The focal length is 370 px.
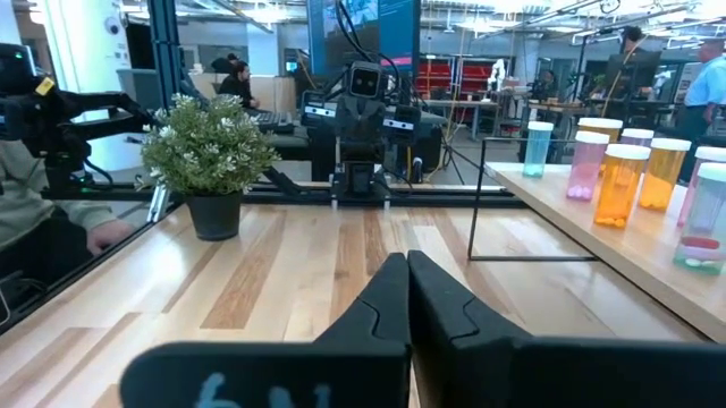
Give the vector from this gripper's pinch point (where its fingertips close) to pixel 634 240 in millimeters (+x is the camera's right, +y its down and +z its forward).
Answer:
(174, 5, 142)

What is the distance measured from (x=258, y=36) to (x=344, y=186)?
13.251 feet

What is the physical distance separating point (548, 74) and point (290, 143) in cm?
415.7

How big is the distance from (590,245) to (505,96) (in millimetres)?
4571

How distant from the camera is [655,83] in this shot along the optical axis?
3.996 m

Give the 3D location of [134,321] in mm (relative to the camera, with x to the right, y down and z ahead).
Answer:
(-246, 121, 385)

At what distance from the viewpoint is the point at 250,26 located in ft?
13.547

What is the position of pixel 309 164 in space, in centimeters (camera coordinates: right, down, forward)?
(-18.8, -13.6, 119.5)

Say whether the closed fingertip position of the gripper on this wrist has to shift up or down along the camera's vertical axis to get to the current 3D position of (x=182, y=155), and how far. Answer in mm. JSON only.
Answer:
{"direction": "up", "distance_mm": 87}

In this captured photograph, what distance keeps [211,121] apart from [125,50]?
482.9 centimetres

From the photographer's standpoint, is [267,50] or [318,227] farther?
[267,50]

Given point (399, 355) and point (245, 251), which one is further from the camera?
point (245, 251)

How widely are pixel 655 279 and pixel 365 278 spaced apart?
329mm

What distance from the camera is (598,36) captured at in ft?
13.511

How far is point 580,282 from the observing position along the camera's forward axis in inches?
19.36

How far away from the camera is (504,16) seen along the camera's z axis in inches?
164.22

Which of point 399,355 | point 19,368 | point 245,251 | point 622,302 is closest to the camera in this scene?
point 399,355

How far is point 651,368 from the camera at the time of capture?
0.034 meters

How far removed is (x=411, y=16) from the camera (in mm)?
931

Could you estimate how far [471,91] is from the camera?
4.363 m

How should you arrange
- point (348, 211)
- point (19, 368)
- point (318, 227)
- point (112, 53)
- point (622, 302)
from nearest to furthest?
point (19, 368)
point (622, 302)
point (318, 227)
point (348, 211)
point (112, 53)

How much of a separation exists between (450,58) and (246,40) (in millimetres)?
2340

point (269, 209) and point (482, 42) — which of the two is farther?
point (482, 42)

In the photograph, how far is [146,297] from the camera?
0.429 meters

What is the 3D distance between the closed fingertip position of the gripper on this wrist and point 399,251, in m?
0.466

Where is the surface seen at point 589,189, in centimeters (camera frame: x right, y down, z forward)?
(20.7, -1.6, 34.0)

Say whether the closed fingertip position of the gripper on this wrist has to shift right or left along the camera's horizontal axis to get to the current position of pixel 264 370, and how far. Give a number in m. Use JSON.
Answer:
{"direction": "left", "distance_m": 0.020}
